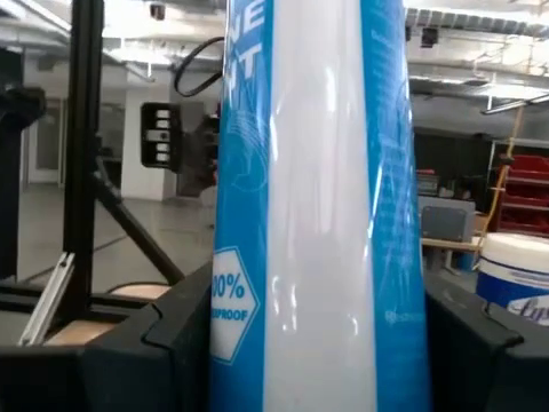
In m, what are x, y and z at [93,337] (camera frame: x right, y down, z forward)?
(-0.262, 0.189, 0.528)

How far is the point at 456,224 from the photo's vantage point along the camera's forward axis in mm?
2112

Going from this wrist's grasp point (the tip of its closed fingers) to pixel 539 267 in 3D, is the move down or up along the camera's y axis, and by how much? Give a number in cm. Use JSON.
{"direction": "down", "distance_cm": 5.3}

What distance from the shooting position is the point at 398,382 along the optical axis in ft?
0.214

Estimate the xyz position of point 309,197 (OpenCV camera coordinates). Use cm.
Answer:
(0.6, -0.2, 6.9)

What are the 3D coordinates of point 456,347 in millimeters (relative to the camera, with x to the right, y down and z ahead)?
(34, 26, 69)

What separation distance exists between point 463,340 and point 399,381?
0.014m

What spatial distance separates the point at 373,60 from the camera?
77 mm

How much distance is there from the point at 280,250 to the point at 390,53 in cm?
4.9

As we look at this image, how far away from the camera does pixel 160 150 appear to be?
0.315 meters

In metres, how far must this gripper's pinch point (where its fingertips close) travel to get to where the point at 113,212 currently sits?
0.514

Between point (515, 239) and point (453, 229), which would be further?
point (453, 229)

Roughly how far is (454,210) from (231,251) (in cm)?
227.8

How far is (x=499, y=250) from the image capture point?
0.470 metres

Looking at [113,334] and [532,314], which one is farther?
[532,314]

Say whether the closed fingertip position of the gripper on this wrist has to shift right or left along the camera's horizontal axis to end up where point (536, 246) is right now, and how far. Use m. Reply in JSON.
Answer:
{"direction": "right", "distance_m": 0.313}

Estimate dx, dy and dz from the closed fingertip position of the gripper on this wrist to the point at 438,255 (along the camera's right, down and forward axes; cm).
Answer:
(99.2, 28.5, 216.2)

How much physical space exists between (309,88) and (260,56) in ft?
0.044

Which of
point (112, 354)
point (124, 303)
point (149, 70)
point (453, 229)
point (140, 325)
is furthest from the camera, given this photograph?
point (149, 70)

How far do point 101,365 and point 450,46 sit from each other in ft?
16.641

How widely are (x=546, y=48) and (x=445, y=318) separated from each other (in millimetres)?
5565

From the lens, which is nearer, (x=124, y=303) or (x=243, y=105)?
(x=243, y=105)

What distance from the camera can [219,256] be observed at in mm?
76

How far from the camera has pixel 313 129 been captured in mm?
71

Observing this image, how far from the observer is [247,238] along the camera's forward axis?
0.231ft

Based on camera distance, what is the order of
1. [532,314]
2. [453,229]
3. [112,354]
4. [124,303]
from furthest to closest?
[453,229] > [124,303] > [532,314] > [112,354]

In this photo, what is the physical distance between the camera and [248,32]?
0.265 feet
